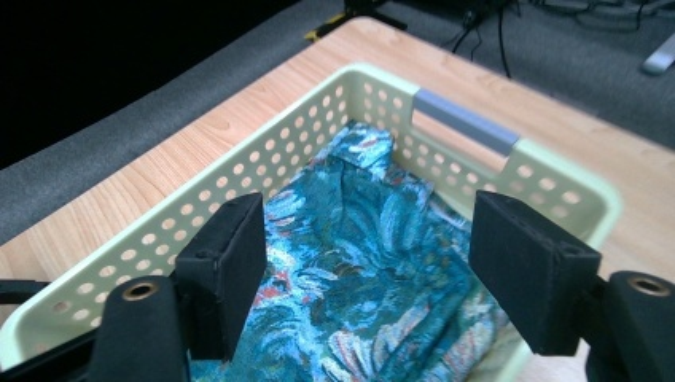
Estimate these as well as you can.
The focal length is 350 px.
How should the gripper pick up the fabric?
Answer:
Pinch a raised fold gently between the fingers and lift slowly so it doesn't snag.
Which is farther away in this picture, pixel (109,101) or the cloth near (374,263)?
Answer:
pixel (109,101)
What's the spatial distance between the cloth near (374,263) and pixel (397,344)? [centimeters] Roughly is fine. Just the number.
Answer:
6
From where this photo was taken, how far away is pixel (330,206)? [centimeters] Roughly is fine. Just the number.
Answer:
27
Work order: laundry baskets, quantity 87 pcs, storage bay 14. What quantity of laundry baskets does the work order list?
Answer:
87 pcs
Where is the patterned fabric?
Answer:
Inside the plastic basket.
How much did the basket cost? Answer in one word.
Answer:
Unknown
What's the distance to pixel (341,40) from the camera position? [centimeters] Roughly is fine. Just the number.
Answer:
44
